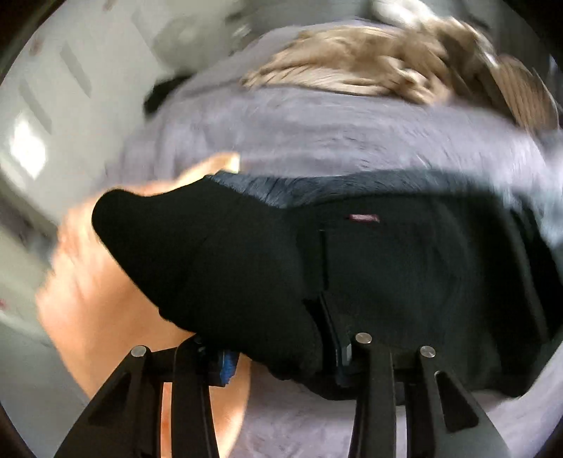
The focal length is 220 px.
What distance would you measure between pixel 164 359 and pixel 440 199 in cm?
24.4

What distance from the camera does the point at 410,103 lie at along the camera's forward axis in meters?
0.285

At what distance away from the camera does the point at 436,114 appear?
256 millimetres

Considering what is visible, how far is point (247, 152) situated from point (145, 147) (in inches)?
15.96

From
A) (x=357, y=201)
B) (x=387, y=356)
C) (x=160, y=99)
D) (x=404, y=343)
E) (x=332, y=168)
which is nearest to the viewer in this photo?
(x=387, y=356)

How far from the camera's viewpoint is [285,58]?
44.5cm

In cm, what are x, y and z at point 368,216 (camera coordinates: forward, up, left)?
(18.0, 2.0, -7.7)

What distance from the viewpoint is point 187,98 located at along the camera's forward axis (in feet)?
2.097

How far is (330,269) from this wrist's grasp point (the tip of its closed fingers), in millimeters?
45

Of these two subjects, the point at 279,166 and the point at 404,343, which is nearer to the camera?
the point at 404,343

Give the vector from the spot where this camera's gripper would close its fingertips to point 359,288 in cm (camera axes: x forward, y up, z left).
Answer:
(1.4, 0.0, -5.6)

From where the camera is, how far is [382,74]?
1.015 ft

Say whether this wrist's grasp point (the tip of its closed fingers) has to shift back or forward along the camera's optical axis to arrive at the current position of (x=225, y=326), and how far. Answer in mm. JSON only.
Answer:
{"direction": "back", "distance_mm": 59}

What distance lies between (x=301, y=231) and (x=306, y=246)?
15mm

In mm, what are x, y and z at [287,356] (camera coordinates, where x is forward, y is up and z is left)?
(69, -42, -2)

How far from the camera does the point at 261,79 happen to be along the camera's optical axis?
495 mm

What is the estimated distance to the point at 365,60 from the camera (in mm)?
342

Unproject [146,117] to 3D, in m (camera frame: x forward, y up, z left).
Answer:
(1.153, 0.871, 0.963)

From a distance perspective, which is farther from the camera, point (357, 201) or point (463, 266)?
point (357, 201)

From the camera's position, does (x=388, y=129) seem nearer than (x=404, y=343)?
No

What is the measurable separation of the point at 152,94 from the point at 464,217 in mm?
1712

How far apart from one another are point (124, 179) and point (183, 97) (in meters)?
0.457

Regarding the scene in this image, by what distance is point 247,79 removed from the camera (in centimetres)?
52.3

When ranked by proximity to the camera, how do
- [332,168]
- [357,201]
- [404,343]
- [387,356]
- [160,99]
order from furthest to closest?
[160,99] → [332,168] → [357,201] → [404,343] → [387,356]

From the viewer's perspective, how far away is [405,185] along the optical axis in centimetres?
18.2

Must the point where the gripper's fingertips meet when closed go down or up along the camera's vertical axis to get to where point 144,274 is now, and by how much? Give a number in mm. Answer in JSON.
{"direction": "up", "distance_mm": 21}

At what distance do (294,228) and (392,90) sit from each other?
1.234ft
